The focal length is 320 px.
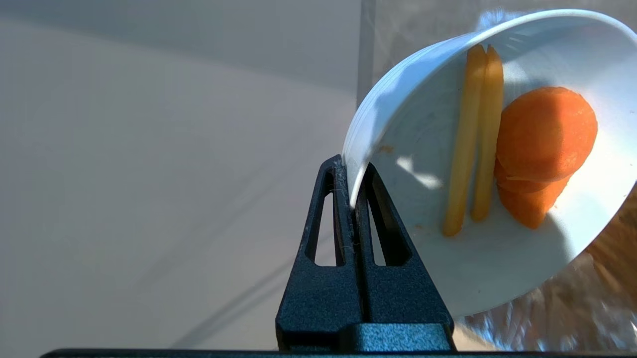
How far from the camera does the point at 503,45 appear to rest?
12.4cm

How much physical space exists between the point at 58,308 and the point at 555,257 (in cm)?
25.4

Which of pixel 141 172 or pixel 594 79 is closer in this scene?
pixel 594 79

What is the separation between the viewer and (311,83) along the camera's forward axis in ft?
1.208

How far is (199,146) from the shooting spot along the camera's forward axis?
0.786ft

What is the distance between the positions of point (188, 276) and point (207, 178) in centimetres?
7.5

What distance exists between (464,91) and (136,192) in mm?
190

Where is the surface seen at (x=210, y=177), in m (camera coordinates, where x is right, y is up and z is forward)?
(-0.084, 0.005, 0.252)

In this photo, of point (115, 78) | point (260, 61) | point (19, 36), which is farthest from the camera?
point (260, 61)

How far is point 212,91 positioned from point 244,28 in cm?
6.4

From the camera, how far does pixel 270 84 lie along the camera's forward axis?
30.3 cm

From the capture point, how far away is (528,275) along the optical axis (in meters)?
0.158

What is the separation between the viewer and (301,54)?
0.343 metres

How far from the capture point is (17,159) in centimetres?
14.7

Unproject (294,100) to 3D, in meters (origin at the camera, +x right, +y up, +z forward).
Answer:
(-0.025, 0.087, 0.341)

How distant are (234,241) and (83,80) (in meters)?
0.167

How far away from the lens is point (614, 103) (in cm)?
12.3

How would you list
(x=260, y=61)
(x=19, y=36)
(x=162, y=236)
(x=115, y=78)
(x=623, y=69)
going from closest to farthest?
(x=623, y=69) < (x=19, y=36) < (x=115, y=78) < (x=162, y=236) < (x=260, y=61)

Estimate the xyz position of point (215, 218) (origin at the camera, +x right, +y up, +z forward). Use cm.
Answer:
(-8.3, -2.8, 26.3)

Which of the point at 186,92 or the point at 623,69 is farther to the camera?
the point at 186,92

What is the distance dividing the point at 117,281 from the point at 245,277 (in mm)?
127

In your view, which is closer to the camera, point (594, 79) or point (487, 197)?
point (594, 79)

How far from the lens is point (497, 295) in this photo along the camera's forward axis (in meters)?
0.158
